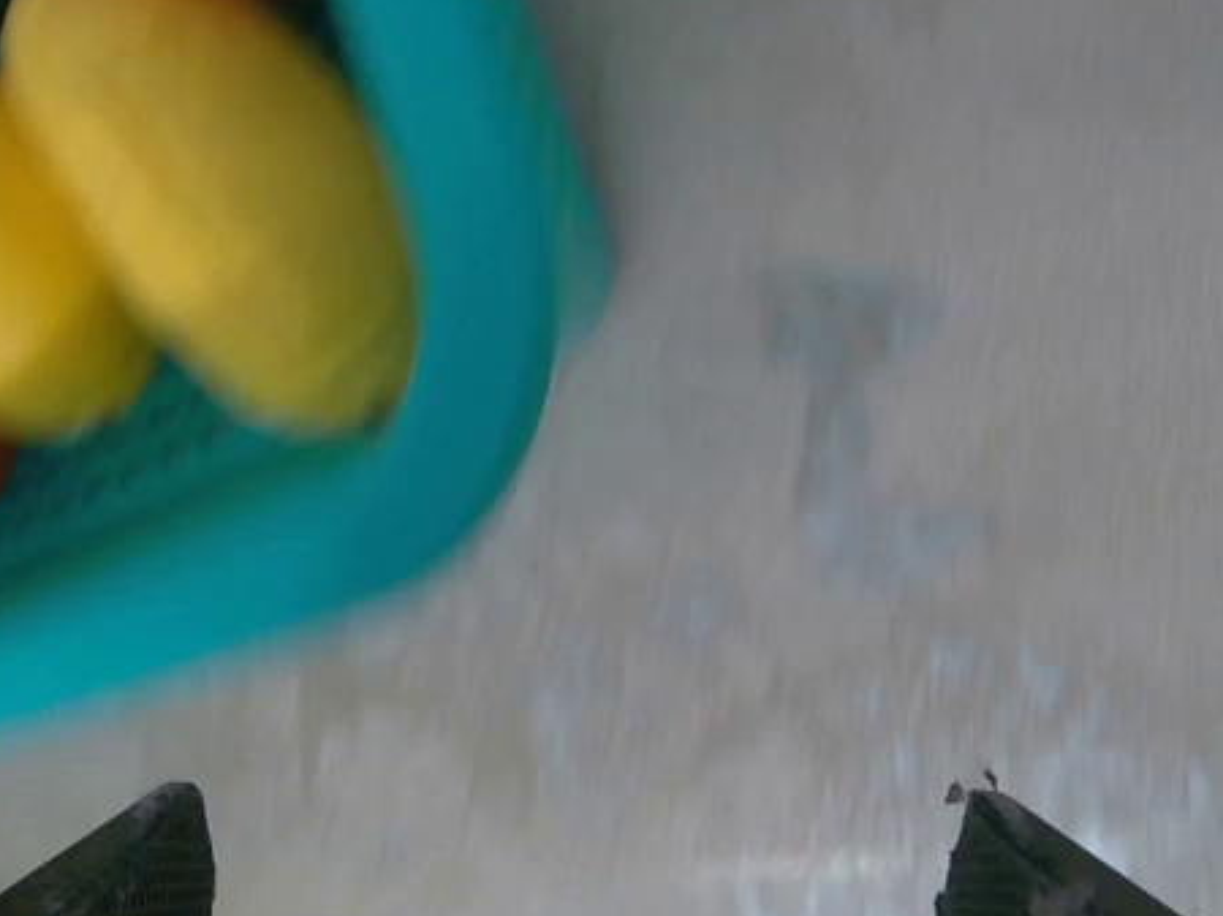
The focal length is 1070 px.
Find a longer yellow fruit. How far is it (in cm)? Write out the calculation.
Pixel: (197, 131)
Edges: (104, 246), (350, 101)
Size in the image = sqrt((350 - 104)^2 + (246 - 101)^2) = 286 px
Real size: about 4.9 cm
Depth = focal length * real size / size in the image = 1070 * 4.9 / 286 = 18.3 cm
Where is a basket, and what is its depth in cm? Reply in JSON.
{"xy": [88, 544], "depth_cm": 28.1}
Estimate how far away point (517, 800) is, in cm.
22.9
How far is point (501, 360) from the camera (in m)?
0.101
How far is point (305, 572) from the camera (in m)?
0.111
